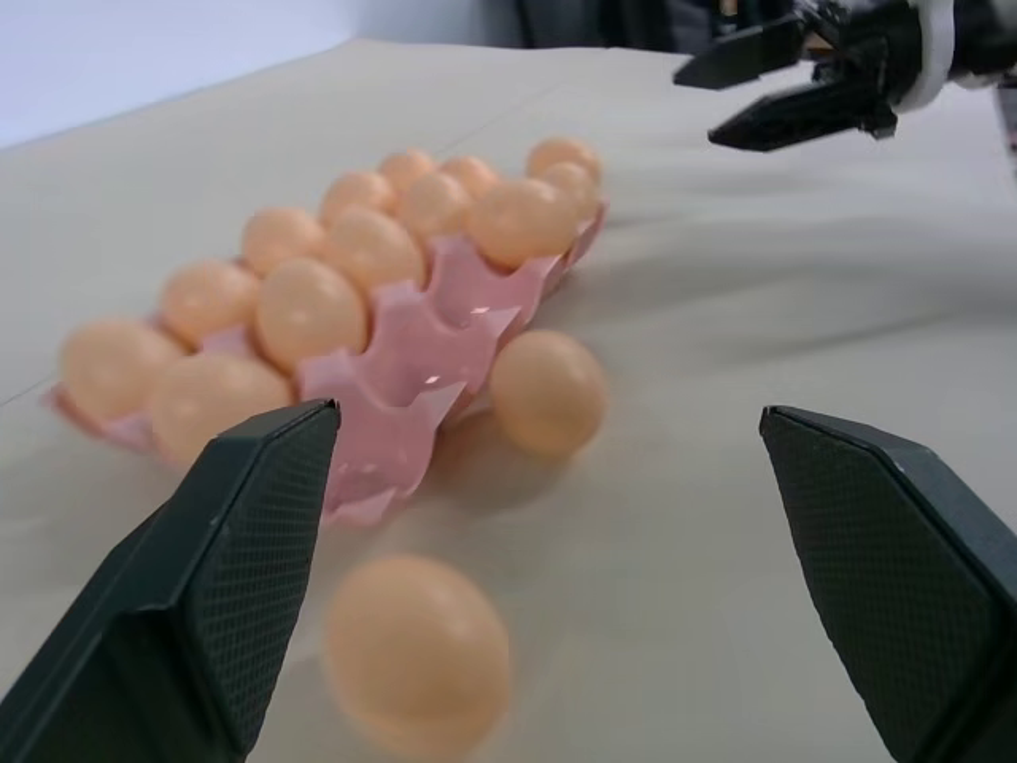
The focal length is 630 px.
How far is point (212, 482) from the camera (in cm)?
6.9
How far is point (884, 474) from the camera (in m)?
0.07
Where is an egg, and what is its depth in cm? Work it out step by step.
Position in the image: (549, 385)
Edges: (502, 348), (591, 437)
Span in pixels = √((591 − 502)² + (437 − 348)²) = 126 px
True span ≈ 4.6 cm
Distance from the camera = focal length × true span ÷ span in pixels = 630 × 4.6 ÷ 126 = 23.0 cm
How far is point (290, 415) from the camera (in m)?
0.09
